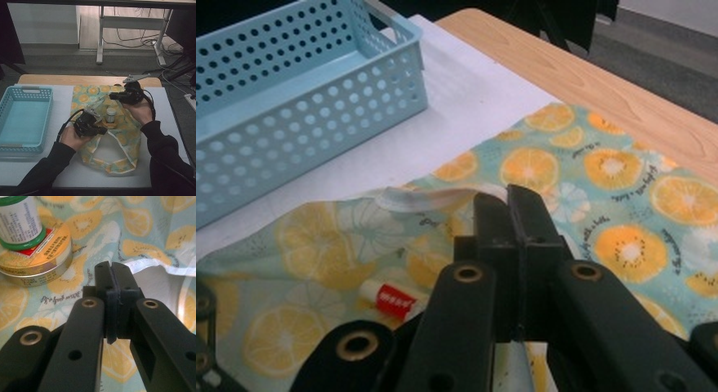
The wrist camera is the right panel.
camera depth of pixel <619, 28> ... 1.577 m.
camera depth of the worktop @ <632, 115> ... 0.371 m.
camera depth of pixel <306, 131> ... 0.334 m.
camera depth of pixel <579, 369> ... 0.060 m.
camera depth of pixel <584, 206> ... 0.283 m.
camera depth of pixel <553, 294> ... 0.073 m.
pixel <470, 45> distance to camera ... 0.514 m.
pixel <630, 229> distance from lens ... 0.263 m.
